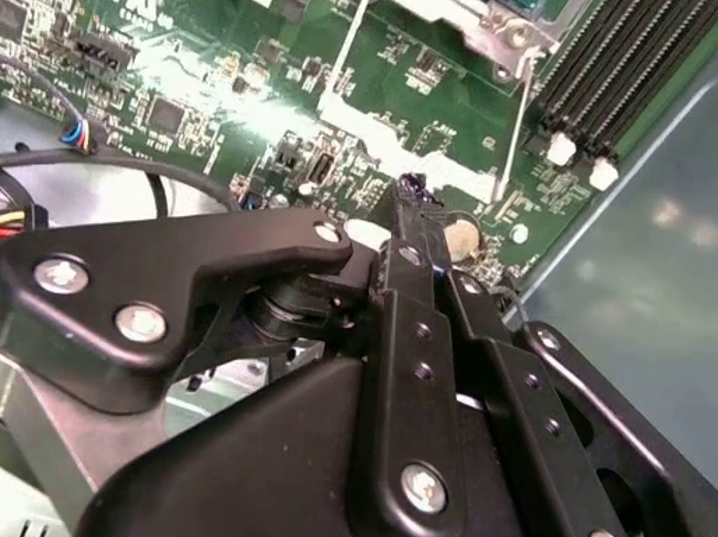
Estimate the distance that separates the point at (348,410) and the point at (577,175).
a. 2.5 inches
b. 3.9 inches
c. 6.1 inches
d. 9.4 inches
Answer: c. 6.1 inches
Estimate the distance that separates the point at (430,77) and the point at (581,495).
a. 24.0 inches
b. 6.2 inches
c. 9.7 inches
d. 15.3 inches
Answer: b. 6.2 inches
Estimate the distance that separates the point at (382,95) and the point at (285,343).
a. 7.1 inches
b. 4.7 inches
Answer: b. 4.7 inches
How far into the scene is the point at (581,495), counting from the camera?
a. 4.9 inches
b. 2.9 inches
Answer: b. 2.9 inches
